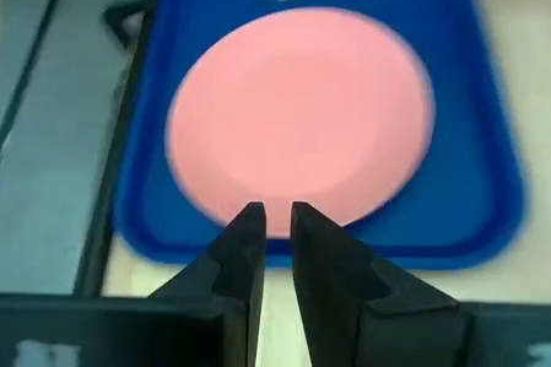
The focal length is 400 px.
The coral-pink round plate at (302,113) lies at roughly 40.7cm from the camera.
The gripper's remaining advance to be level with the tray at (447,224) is 18.9cm.
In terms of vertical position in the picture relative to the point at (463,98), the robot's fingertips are further down.
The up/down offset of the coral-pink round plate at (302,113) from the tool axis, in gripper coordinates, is 4.8cm down.
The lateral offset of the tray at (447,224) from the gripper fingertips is 16.0cm to the right.
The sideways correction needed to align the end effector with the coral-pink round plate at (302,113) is 5.3cm to the right.
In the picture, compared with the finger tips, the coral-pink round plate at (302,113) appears higher.
